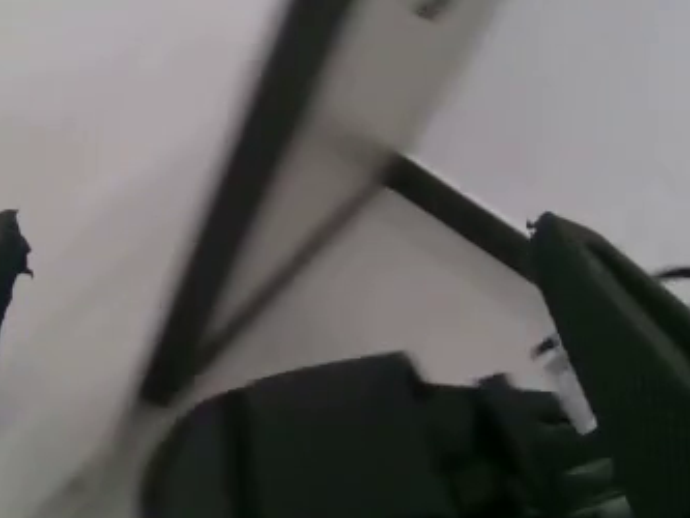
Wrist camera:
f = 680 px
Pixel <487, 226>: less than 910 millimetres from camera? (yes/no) No.
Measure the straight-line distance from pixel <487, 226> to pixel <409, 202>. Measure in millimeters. 131 millimetres.
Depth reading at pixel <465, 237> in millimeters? 1165 millimetres.
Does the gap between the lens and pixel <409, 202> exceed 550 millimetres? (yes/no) Yes.
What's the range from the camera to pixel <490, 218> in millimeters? 1138 millimetres.
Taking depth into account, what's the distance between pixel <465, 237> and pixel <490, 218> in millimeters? 52 millimetres.
